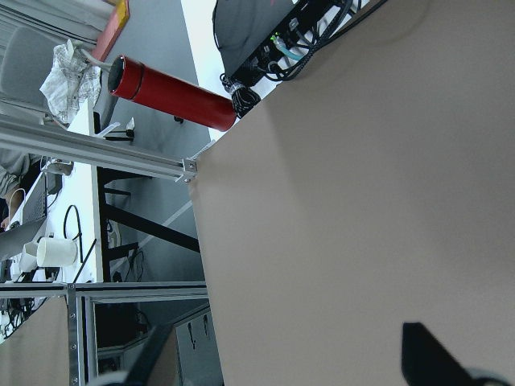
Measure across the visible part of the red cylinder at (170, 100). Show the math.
Physical size ≈ 6.3 cm
Edge pixels: (165, 113), (179, 78)
Size in the image = √((179 − 165)² + (113 − 78)²) = 38 px
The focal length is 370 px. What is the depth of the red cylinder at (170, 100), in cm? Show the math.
Distance from the camera = focal length × physical size / size in the image = 370 × 6.3 / 38 = 61.3 cm
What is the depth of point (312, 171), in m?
0.506
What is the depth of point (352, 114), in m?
0.473
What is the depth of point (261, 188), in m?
0.577
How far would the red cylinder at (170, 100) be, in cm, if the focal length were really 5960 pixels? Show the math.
Distance from the camera = focal length × physical size / size in the image = 5960 × 6.3 / 38 = 988.1 cm
